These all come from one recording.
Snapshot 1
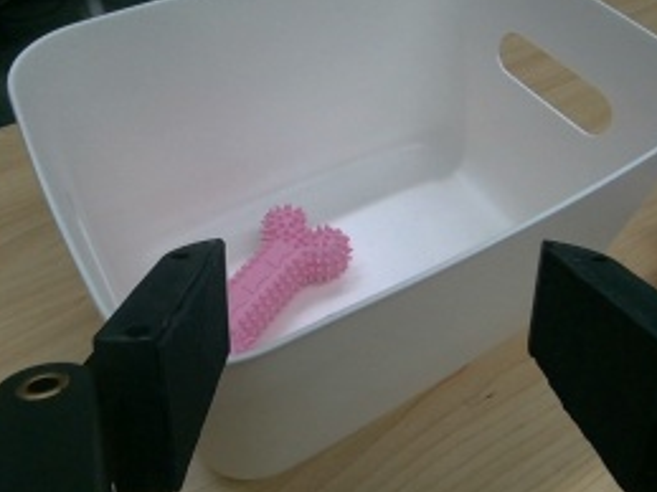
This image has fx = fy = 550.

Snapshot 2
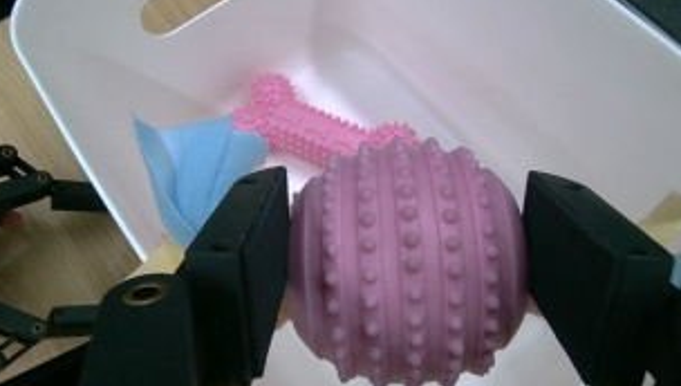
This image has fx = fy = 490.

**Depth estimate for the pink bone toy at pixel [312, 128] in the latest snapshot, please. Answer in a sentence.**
The pink bone toy at pixel [312, 128] in the latest snapshot appears at a camera distance of 292 millimetres.

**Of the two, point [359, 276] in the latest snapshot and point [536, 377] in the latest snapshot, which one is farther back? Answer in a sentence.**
Of point [359, 276] in the latest snapshot and point [536, 377] in the latest snapshot, the more distant from the viewpoint is point [536, 377] in the latest snapshot.

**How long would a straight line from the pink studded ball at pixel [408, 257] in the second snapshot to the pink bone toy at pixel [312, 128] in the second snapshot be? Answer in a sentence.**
Measured in 3D, the distance from the pink studded ball at pixel [408, 257] in the second snapshot to the pink bone toy at pixel [312, 128] in the second snapshot is 210 millimetres.

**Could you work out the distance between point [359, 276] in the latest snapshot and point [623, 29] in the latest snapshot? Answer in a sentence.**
A string stretched from point [359, 276] in the latest snapshot to point [623, 29] in the latest snapshot would measure 151 millimetres.

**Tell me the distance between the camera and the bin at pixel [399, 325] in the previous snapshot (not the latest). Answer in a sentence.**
The distance from the camera to the bin at pixel [399, 325] in the previous snapshot (not the latest) comes out to 184 millimetres.

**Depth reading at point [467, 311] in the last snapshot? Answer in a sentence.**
The estimated depth of point [467, 311] in the last snapshot from the camera is 90 millimetres.

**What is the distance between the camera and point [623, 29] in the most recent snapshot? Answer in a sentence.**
In camera coordinates, point [623, 29] in the most recent snapshot has a depth of 174 millimetres.

